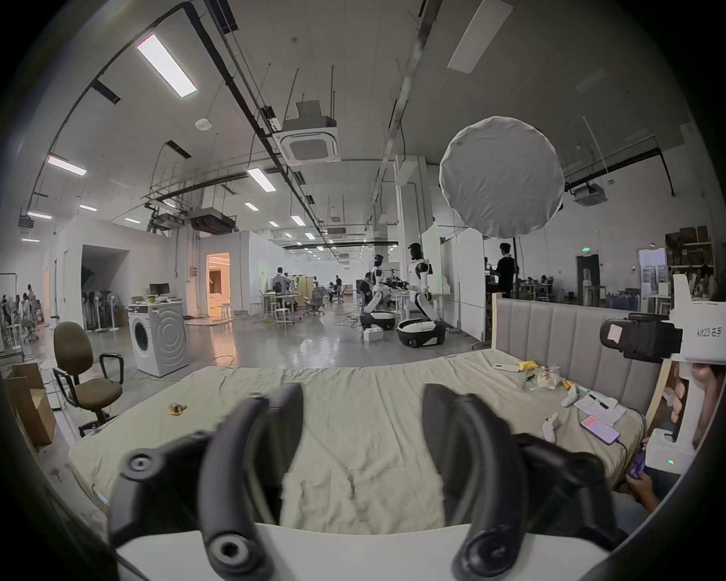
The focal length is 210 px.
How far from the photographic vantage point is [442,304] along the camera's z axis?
4.565 meters

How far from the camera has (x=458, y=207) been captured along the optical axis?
1.321 m

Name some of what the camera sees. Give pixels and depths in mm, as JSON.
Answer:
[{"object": "bed", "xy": [354, 393], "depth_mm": 895}]

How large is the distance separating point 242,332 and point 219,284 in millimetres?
3375

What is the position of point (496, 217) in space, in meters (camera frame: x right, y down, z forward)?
(0.896, -0.500, 1.221)

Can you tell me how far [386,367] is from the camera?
119.5 cm

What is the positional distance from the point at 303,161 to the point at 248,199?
5.005m

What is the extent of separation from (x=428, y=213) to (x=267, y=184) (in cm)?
461.2

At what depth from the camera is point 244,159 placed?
506.6cm

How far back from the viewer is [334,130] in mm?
2635

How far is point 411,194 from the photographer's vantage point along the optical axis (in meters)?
6.234

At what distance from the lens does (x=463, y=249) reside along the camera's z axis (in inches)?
130.67

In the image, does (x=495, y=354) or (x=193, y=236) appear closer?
(x=495, y=354)

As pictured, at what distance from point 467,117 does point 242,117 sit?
547.6 centimetres

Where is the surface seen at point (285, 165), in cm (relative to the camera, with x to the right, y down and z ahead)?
(-186.9, -302.7, 437.6)

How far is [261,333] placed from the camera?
451.8cm

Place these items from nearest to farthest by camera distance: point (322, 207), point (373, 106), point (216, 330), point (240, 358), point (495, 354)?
point (495, 354), point (240, 358), point (373, 106), point (216, 330), point (322, 207)

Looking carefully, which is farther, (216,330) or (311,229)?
(311,229)
